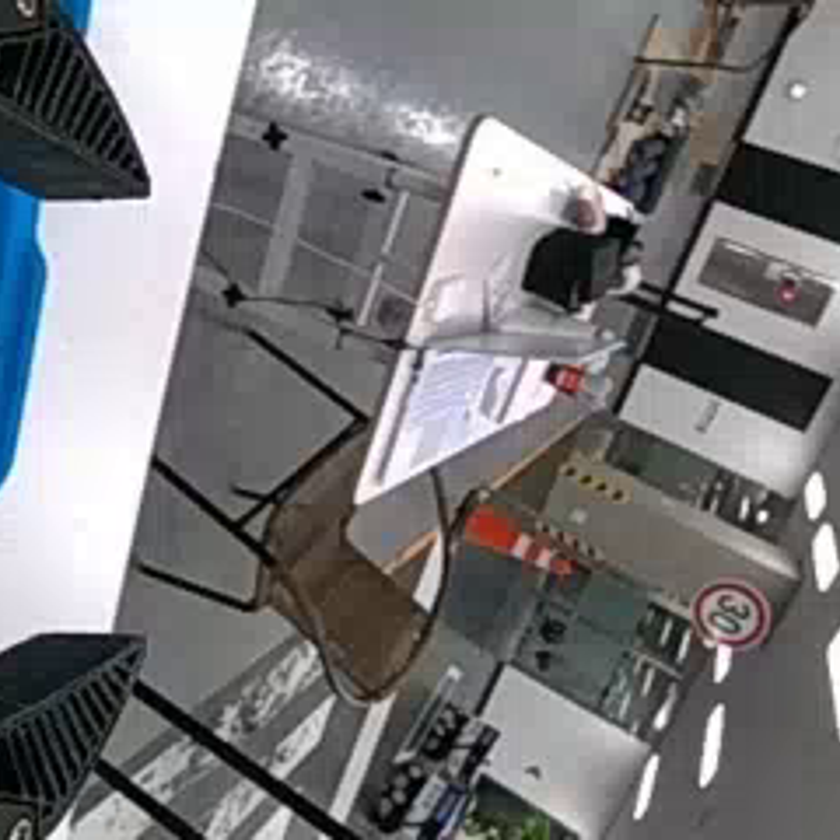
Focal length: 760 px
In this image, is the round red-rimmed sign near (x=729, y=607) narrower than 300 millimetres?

no

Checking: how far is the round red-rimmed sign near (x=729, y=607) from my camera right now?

approx. 460.1 centimetres

